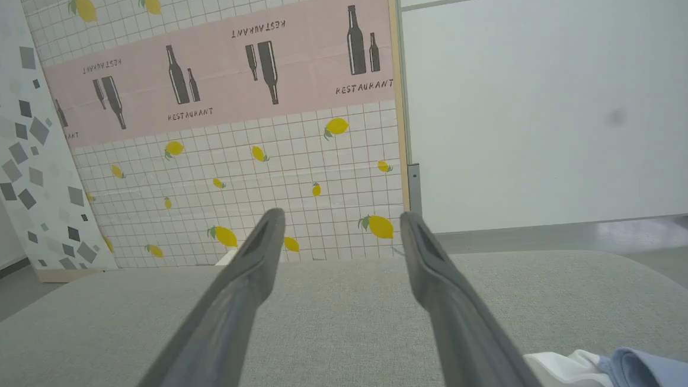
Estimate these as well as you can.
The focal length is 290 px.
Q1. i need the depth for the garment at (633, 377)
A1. Around 8.2 in

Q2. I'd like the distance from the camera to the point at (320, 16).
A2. Around 33.3 in

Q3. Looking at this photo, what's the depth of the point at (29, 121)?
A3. Around 42.0 in

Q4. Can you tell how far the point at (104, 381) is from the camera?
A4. Around 12.2 in

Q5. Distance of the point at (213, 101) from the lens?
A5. Around 37.7 in

